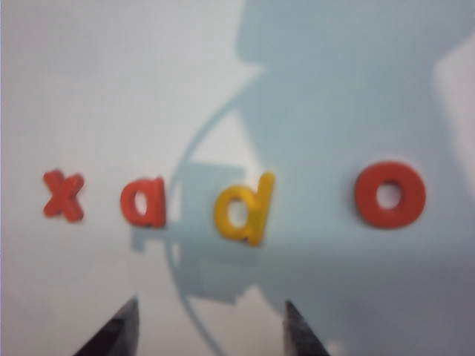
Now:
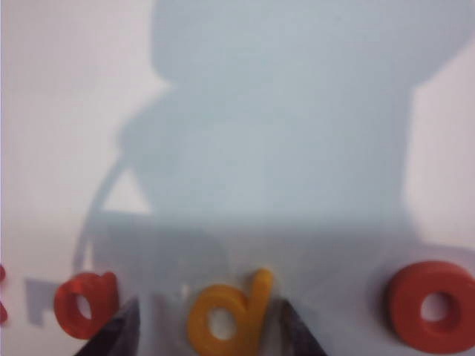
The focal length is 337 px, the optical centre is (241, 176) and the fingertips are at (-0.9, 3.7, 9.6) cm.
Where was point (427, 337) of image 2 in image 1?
[381, 213]
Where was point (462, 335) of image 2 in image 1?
[406, 212]
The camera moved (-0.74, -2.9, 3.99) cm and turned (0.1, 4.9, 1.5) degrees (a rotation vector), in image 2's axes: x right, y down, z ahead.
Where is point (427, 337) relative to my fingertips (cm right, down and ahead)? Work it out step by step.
Same point in image 1: (381, 213)
Lens distortion: small
Corrected for the turn = (381, 213) rotated by (-0.1, -4.9, -1.5) degrees = (349, 209)
Parallax in y = 209 - 337 = -128 px
Pixels from centre = 209 - 176 = 33 px
Depth = (focal length * move down - pixels from centre * move ahead) / parallax = (337 * (-2.9) - 33 * 3.99) / (-128) = (-977.3 - 131.67) / (-128) = -1108.97 / (-128) = 8.7 cm
Right of the camera = (x - centre x) * depth / focal length = (427 - 241) * 8.7 / 337 = 4.8 cm
Down from the camera = (y - centre y) * depth / focal length = (337 - 176) * 8.7 / 337 = 4.2 cm
From the fingertips = (right, down, depth) - fingertips = (4.8, 4.2, 8.7) - (-0.9, 3.7, 9.6) = (5.7, 0.5, -0.9) cm
Between the fingers? no
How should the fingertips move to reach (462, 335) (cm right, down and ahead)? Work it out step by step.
Same point in image 1: (406, 212)
Lens distortion: small
Corrected for the turn = (406, 212) rotated by (-0.1, -4.9, -1.5) degrees = (372, 207)
Parallax in y = 207 - 335 = -128 px
Pixels from centre = 207 - 176 = 31 px
Depth = (focal length * move down - pixels from centre * move ahead) / parallax = (337 * (-2.9) - 31 * 3.99) / (-128) = (-977.3 - 123.69) / (-128) = -1100.99 / (-128) = 8.6 cm
Right of the camera = (x - centre x) * depth / focal length = (462 - 241) * 8.6 / 337 = 5.6 cm
Down from the camera = (y - centre y) * depth / focal length = (335 - 176) * 8.6 / 337 = 4.1 cm
From the fingertips = (right, down, depth) - fingertips = (5.6, 4.1, 8.6) - (-0.9, 3.7, 9.6) = (6.5, 0.4, -1.0) cm
Between the fingers? no
